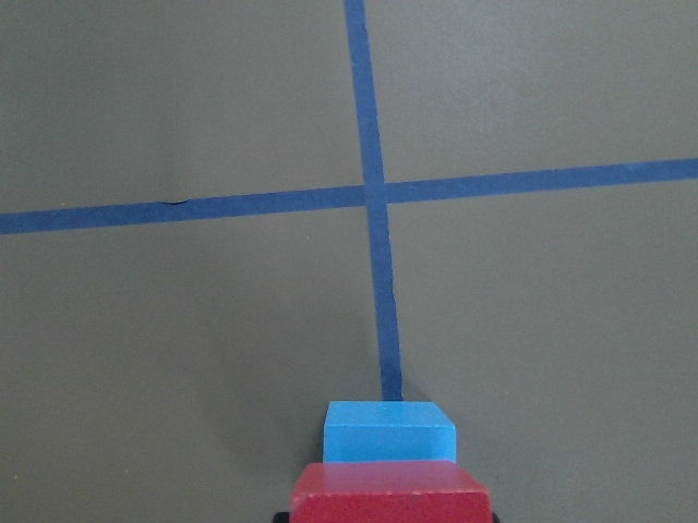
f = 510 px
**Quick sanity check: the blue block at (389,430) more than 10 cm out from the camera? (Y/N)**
Y

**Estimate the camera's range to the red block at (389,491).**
about 13.7 cm

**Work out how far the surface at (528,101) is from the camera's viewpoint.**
about 24.9 cm

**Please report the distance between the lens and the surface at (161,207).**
about 24.3 cm

